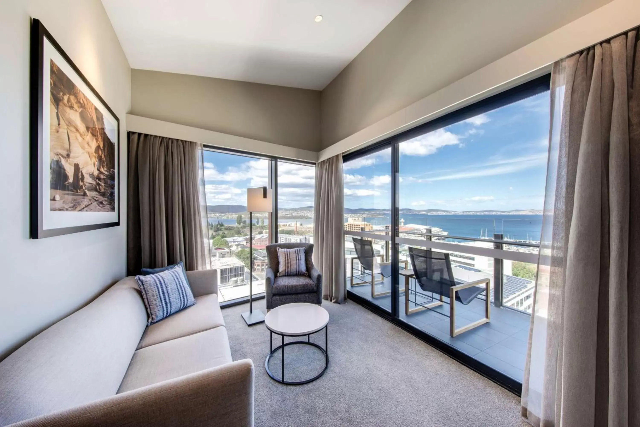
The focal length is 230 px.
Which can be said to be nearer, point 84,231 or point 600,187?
point 600,187

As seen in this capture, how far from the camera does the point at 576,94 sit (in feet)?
4.19

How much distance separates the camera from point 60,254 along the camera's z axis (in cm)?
130

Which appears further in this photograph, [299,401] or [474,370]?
[474,370]

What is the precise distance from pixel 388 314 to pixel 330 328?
0.75m

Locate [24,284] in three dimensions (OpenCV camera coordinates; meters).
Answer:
(-1.36, 0.33, 1.05)

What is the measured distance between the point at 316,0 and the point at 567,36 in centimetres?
186

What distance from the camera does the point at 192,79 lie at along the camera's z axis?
2867mm

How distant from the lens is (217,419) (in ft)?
2.92

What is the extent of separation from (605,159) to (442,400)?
180 centimetres

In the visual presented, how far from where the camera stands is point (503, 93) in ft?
5.70

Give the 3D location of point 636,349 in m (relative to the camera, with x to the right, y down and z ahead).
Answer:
(1.55, 0.66, 1.11)

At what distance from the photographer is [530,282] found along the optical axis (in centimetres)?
170

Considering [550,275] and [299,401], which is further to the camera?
[299,401]

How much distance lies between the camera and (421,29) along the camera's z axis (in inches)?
86.8

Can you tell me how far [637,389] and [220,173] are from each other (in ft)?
12.7

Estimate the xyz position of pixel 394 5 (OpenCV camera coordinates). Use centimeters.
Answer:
(75, -209, 229)

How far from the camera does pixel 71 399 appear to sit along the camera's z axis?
90 cm

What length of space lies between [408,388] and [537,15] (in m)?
2.74

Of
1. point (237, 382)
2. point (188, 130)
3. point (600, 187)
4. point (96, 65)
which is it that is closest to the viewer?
point (237, 382)

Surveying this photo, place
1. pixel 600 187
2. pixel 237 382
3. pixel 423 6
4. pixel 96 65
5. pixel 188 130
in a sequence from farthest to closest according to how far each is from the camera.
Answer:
pixel 188 130 > pixel 423 6 > pixel 96 65 > pixel 600 187 > pixel 237 382

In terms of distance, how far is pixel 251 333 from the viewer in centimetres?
251

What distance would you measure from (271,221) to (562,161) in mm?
3131
